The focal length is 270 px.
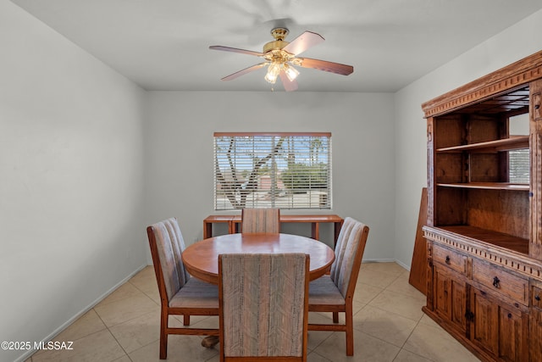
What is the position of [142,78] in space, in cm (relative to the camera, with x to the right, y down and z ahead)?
(-159, -127, 341)

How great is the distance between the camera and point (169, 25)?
2193 millimetres

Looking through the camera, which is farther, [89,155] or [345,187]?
[345,187]

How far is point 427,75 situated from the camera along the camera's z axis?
3297 mm

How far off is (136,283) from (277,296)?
8.69 feet

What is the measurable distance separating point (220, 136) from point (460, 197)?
2.99 meters

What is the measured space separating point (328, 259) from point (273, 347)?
2.29 ft

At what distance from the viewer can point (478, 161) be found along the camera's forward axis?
8.05 ft

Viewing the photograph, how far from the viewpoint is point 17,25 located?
194cm

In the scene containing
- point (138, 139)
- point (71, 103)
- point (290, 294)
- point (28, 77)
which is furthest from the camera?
point (138, 139)

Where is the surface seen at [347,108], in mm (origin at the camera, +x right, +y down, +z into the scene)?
(1124, -1056, 4031)

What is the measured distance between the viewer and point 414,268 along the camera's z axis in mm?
3271

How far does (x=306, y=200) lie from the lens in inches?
162

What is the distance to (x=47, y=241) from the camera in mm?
2180

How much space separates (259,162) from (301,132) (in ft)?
2.44

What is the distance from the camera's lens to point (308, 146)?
4.08 metres

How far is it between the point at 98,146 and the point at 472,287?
3.60 metres

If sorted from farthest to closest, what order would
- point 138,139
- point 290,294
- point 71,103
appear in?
point 138,139 > point 71,103 > point 290,294

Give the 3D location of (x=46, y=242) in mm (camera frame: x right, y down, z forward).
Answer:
(-1775, 481, 2170)

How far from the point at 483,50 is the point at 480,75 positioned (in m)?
0.22

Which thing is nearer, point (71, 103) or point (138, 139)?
point (71, 103)

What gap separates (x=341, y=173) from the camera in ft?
13.2

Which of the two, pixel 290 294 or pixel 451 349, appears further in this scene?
pixel 451 349
